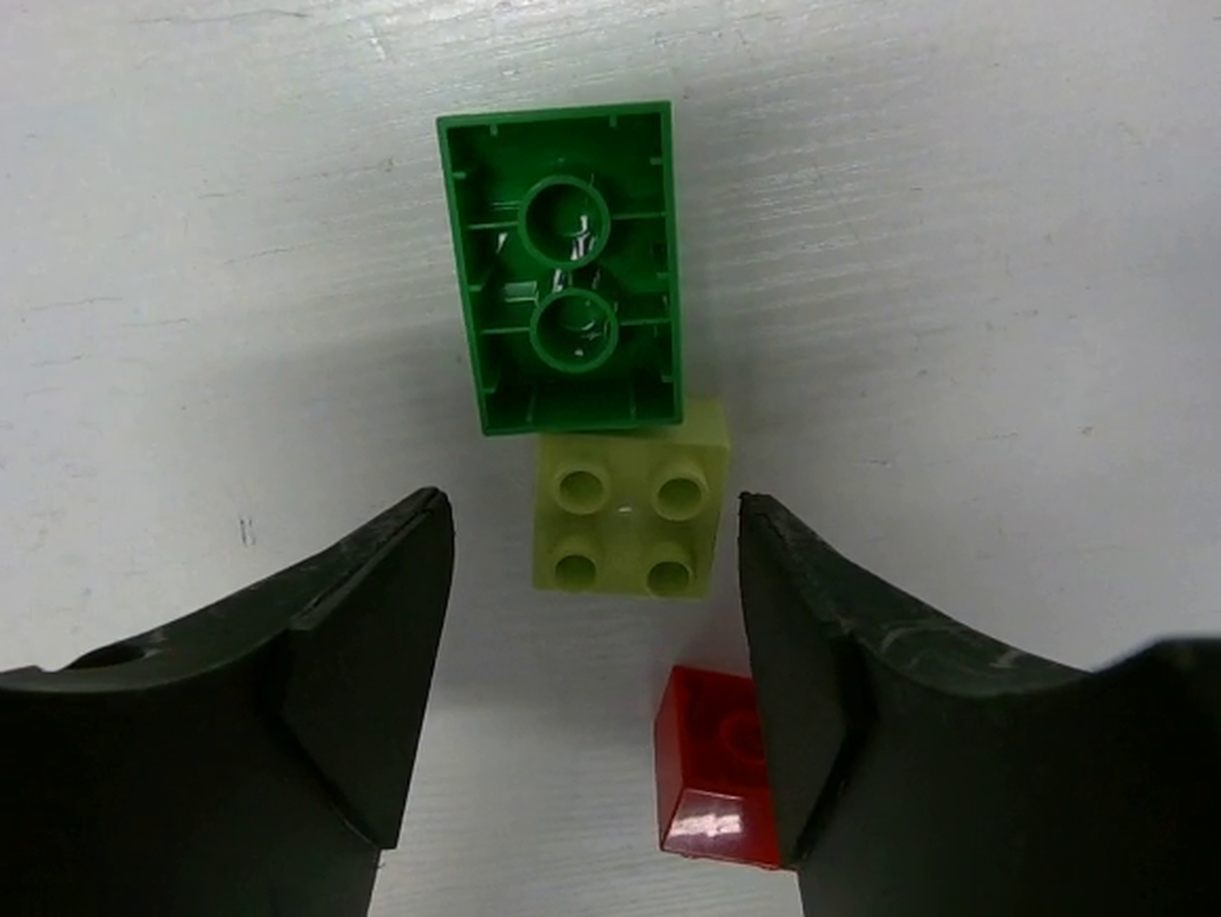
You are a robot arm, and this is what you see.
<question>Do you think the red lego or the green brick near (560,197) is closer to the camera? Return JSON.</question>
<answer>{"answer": "green brick"}</answer>
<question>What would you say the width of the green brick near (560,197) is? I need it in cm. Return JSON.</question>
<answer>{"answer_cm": 3.1}</answer>
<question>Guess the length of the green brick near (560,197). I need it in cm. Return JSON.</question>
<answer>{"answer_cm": 4.6}</answer>
